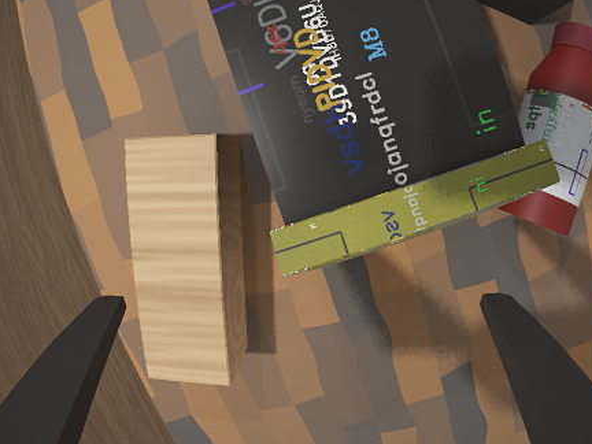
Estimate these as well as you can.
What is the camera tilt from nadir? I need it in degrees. 11
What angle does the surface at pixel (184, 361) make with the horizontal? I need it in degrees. 0
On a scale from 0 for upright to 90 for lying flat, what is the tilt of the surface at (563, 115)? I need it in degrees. 64
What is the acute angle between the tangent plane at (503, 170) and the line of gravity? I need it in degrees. 74
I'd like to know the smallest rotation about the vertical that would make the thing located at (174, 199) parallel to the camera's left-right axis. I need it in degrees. 89
